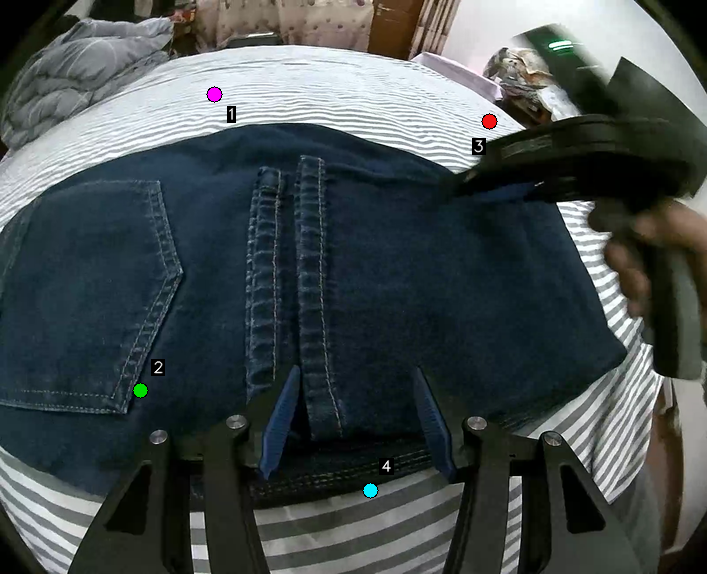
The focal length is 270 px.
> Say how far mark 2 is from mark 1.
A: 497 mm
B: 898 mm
A
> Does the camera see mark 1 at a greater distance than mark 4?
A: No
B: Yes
B
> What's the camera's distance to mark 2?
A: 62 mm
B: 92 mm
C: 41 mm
B
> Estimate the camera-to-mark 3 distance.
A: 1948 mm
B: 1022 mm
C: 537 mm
C
